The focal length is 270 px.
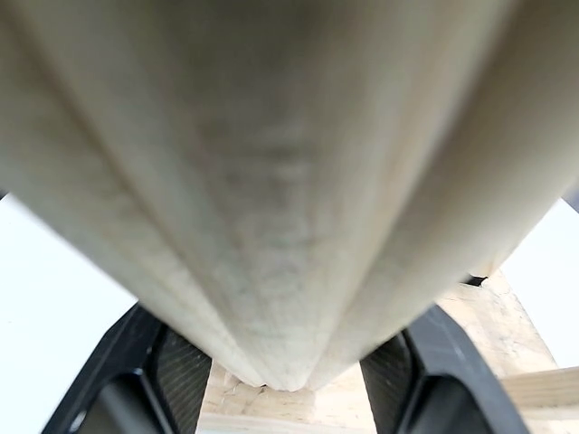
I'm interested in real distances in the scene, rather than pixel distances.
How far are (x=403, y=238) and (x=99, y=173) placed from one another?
0.047 m

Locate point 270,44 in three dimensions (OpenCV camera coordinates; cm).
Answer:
(-0.2, -2.1, 3.0)

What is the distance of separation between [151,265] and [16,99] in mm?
27

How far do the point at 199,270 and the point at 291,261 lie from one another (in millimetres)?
16

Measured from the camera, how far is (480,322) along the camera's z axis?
7.25 inches

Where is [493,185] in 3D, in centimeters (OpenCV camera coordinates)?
(3.0, -0.7, 4.0)

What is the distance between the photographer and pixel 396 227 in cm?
4.5

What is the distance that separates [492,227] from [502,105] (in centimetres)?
1.9

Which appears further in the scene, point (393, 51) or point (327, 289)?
point (327, 289)

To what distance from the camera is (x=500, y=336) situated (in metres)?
0.180

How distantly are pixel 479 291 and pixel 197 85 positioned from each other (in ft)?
0.776

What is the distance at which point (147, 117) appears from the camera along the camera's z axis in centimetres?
3.4

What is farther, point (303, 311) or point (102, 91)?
point (303, 311)

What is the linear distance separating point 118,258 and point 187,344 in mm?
32

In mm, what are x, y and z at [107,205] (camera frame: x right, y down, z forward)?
(-26, -4, 40)

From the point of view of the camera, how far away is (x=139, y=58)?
0.102 feet

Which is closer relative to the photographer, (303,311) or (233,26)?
(233,26)

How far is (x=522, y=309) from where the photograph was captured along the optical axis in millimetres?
203

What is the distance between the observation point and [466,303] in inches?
7.56

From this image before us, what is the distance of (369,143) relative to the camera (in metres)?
0.036

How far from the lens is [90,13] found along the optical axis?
29 mm
